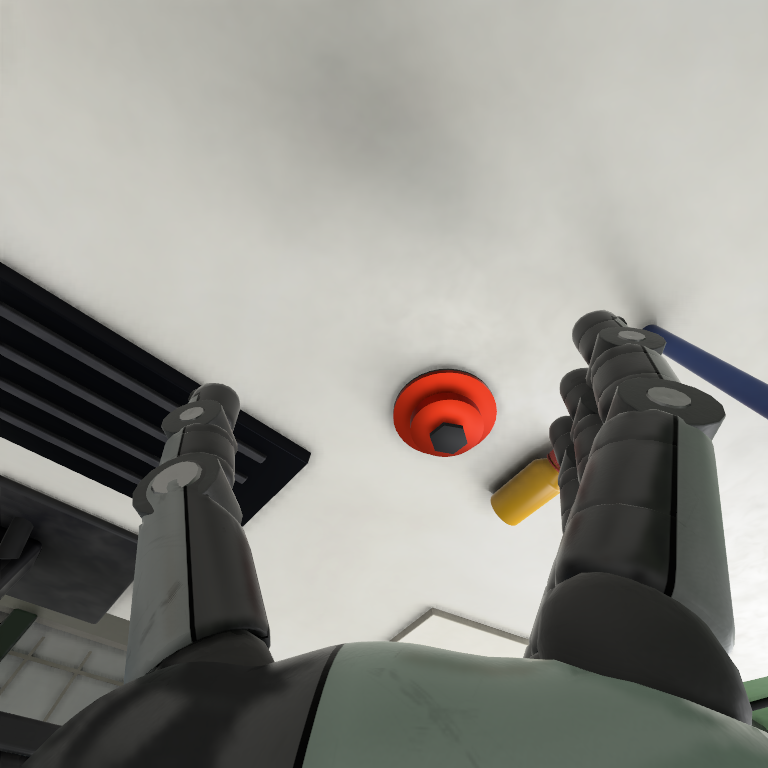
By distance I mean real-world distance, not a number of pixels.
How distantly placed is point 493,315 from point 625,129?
0.14 meters

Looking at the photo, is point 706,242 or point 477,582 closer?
point 706,242

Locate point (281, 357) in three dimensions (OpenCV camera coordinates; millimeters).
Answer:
(-98, -25, 314)

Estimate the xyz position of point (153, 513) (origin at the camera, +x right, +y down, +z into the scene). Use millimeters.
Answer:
(-55, 31, 78)

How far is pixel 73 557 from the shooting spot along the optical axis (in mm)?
486

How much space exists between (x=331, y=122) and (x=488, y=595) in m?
0.62

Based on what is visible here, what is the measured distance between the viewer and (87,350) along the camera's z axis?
298 mm

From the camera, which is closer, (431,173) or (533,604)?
(431,173)

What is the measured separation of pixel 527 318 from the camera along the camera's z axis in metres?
0.28

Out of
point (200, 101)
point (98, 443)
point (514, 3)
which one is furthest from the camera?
point (98, 443)

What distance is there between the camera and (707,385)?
31.2 centimetres

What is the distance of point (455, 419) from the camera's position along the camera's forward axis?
0.994 feet

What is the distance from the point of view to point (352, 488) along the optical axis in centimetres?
40.4

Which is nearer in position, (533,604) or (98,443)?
(98,443)

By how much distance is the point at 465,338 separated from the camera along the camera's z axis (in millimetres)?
297

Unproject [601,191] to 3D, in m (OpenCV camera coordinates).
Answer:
(0.156, -0.138, 0.235)

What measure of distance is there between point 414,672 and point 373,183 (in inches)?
10.63

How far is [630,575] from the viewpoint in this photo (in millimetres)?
39

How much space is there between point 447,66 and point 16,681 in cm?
319.6

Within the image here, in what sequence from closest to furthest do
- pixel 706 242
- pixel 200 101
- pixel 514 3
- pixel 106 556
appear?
pixel 514 3 < pixel 200 101 < pixel 706 242 < pixel 106 556

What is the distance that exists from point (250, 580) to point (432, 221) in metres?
0.25

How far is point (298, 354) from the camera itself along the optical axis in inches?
12.27

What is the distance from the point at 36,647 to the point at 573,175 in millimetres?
3211
